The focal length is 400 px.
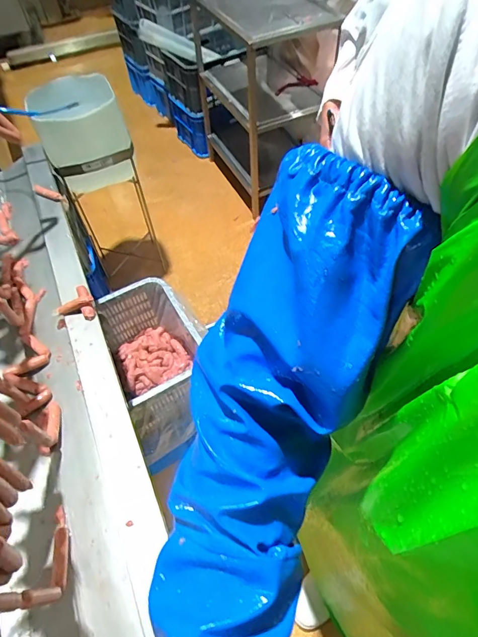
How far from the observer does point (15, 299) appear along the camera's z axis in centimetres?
100.1

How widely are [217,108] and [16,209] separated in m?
1.47

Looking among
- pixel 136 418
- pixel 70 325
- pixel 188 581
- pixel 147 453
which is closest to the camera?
pixel 188 581

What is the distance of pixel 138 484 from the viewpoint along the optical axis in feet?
2.27

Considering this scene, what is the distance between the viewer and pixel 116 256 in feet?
6.04

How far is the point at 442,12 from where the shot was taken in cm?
15.6

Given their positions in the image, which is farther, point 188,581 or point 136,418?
point 136,418

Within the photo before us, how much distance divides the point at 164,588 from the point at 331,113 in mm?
941

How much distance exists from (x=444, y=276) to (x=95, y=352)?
31.01 inches

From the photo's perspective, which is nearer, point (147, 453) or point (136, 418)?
point (136, 418)

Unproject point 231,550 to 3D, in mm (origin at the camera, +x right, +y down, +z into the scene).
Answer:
(-5, 147, 255)

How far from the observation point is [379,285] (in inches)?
8.28

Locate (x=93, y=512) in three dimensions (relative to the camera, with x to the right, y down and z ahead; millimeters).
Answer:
(-260, 346, 715)

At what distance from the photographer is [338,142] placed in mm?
219

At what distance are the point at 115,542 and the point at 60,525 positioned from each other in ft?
0.40

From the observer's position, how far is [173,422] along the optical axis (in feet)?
3.65

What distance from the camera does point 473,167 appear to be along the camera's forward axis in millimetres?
160

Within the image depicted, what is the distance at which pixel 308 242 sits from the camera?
21.5 centimetres

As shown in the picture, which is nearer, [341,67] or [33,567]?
[33,567]

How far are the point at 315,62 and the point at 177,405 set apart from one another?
1868mm

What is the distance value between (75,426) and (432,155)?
79.5 centimetres

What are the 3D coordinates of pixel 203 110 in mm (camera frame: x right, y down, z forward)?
(-199, -1154, 2221)

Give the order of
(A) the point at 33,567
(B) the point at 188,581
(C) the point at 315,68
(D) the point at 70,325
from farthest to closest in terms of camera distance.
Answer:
(C) the point at 315,68 > (D) the point at 70,325 > (A) the point at 33,567 > (B) the point at 188,581
